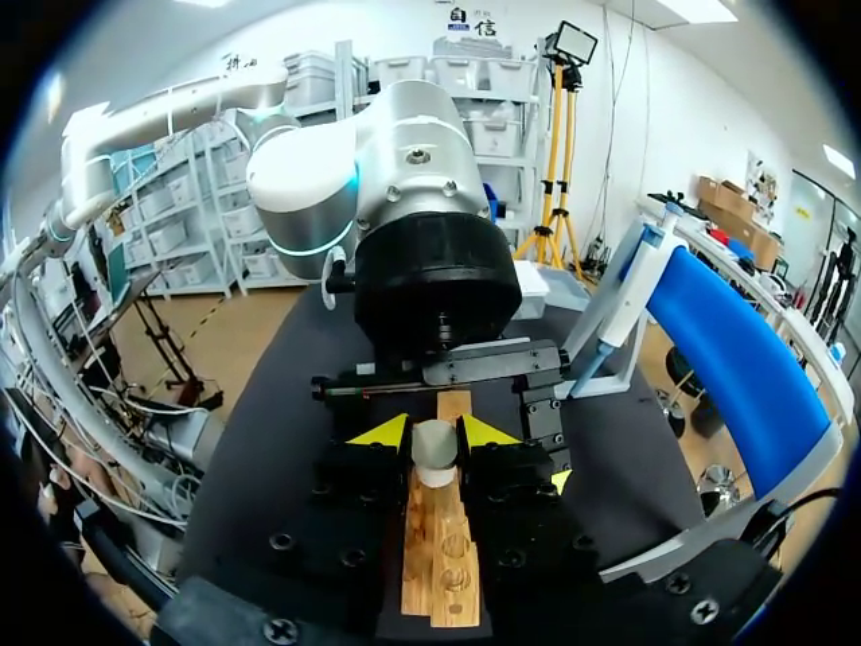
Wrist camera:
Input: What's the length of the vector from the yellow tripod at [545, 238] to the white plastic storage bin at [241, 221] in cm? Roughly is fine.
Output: 217 centimeters
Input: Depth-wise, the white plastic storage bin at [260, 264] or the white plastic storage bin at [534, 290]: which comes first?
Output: the white plastic storage bin at [534, 290]
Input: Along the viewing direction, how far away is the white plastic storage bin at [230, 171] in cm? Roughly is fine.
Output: 151 centimeters
